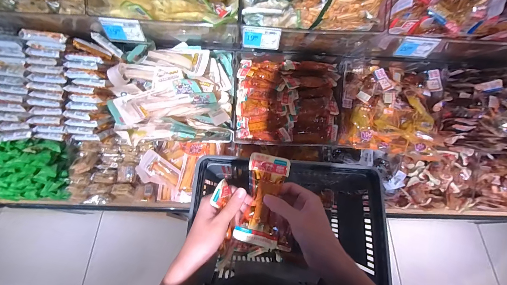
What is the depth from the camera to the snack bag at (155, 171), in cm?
75.3
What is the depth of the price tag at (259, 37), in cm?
46.0
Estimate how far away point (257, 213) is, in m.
0.354
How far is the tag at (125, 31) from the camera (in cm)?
45.7
